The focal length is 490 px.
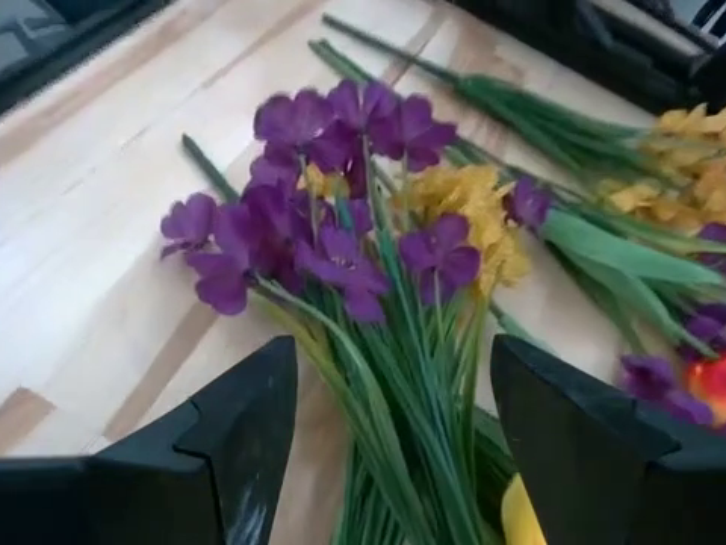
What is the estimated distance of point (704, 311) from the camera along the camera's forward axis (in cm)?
25.6

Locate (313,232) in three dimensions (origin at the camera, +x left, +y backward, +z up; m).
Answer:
(0.018, -0.179, 0.015)

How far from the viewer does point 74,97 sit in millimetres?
241

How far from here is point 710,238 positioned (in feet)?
0.907

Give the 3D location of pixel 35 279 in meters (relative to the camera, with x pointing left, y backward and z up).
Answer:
(0.133, -0.192, -0.003)

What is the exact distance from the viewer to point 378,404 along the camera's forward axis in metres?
0.168

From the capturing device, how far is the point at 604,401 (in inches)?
2.87

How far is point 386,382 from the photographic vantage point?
0.174 m

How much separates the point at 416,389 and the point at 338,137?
0.101 meters

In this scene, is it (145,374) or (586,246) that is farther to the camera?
(586,246)

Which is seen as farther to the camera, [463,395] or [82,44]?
[82,44]

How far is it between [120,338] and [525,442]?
0.532 ft

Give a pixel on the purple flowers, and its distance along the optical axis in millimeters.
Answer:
(312, 227), 179 millimeters

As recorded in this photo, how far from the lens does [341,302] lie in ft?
0.586

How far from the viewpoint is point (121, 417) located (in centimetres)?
17.7

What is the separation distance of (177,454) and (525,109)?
1.034ft
